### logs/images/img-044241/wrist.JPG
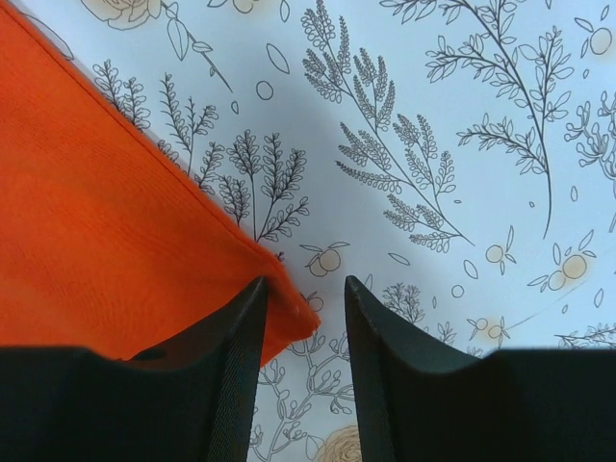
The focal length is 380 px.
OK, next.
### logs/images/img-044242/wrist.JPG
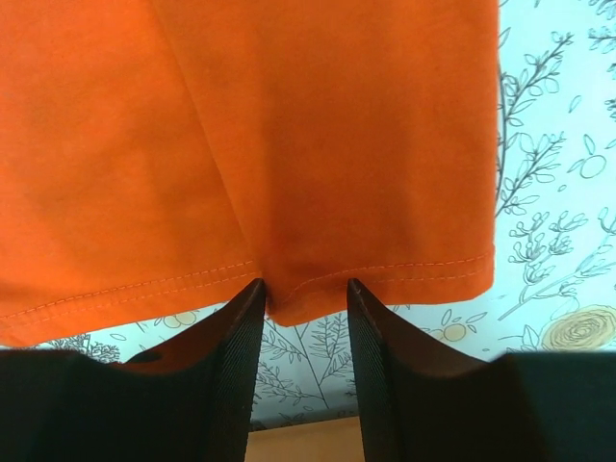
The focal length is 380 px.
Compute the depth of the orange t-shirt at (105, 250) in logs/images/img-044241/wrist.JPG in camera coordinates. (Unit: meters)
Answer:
~0.140 meters.
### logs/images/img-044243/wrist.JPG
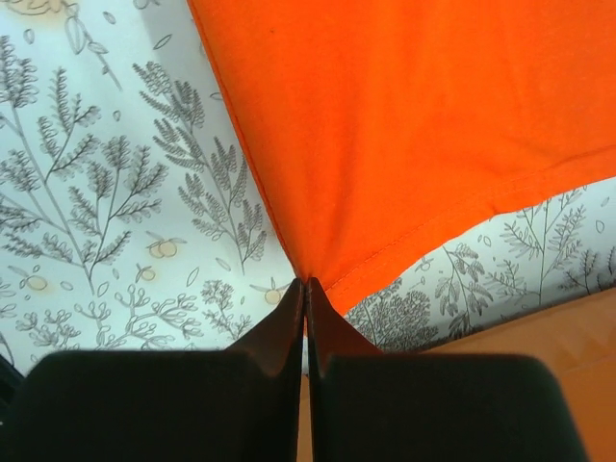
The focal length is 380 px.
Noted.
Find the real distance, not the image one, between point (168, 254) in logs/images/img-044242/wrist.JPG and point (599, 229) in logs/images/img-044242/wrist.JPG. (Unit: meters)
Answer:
~0.176 meters.
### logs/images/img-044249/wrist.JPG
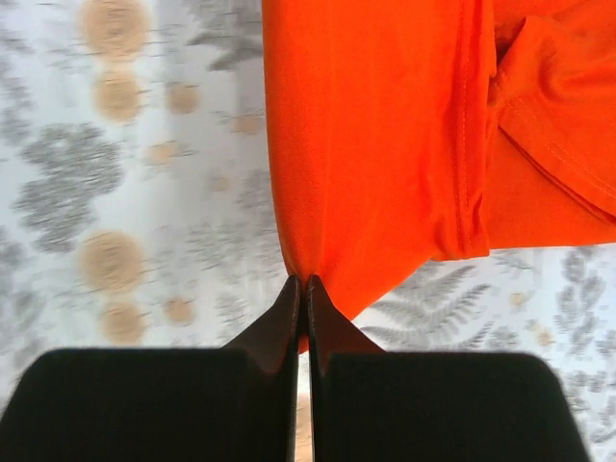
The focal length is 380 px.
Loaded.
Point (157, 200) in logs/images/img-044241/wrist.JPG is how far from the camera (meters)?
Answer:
~0.137 meters.
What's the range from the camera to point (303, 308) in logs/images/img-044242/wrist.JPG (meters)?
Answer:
~0.158 meters.
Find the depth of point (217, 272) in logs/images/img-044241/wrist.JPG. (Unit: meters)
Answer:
~0.149 meters.
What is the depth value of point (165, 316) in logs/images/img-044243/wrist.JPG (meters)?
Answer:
~0.218 meters.
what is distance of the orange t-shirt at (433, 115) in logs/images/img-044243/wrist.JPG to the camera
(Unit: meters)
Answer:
~0.175 meters.
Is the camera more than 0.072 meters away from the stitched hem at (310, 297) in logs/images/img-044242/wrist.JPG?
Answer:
Yes.
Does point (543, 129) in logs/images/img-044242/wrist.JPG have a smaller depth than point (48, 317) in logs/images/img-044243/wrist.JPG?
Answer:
Yes.
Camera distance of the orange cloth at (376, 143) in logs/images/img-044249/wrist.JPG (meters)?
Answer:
~0.242 meters.
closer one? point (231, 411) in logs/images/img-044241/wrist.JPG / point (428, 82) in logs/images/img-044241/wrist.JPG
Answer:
Point (231, 411) in logs/images/img-044241/wrist.JPG.
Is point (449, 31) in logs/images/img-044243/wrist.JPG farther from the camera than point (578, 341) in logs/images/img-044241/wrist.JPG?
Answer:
No.
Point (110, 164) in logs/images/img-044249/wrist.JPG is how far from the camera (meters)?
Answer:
~0.238 meters.
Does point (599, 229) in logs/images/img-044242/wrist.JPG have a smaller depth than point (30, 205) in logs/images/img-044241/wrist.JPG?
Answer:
No.
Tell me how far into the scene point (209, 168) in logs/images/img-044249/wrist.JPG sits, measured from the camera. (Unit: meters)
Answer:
~0.245 meters.
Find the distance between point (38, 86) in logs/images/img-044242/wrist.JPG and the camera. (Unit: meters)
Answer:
~0.115 meters.
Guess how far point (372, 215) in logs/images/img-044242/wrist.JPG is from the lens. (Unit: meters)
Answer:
~0.138 meters.
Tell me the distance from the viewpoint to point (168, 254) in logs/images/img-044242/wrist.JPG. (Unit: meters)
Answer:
~0.153 meters.
